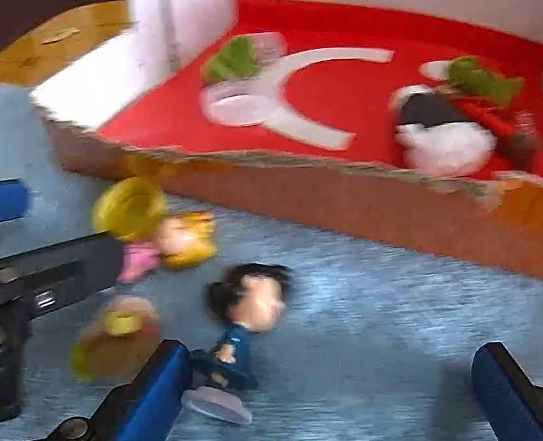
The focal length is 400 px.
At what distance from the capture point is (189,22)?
26.7cm

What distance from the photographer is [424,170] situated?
0.153 metres

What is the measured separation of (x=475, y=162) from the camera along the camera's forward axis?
148 mm

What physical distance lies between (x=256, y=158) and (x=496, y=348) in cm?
8.7

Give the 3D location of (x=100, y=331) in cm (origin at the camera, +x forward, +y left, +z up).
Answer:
(11.8, 5.7, -3.5)

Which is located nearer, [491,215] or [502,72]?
[491,215]

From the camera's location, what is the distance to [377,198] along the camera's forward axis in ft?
0.384

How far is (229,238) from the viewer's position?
0.509ft

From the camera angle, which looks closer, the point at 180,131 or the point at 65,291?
the point at 65,291

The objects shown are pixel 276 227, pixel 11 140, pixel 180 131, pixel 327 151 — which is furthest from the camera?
pixel 11 140

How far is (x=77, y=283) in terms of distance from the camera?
110mm

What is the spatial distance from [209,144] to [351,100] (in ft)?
0.282

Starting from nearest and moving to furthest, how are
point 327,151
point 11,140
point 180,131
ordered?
point 327,151
point 180,131
point 11,140

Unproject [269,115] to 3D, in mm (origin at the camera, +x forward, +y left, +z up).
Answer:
(209, 2, 56)

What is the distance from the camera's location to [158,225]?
0.145 meters

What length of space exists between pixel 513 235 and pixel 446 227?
23 millimetres

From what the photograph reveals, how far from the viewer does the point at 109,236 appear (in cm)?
12.3

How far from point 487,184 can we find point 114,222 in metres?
0.140

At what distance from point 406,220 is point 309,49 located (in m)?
0.192

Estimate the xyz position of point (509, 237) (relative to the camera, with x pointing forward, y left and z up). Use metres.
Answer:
(0.112, -0.077, -0.005)

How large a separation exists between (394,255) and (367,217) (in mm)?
22

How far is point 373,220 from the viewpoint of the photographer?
134mm

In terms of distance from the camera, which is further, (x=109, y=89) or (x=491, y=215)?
(x=109, y=89)
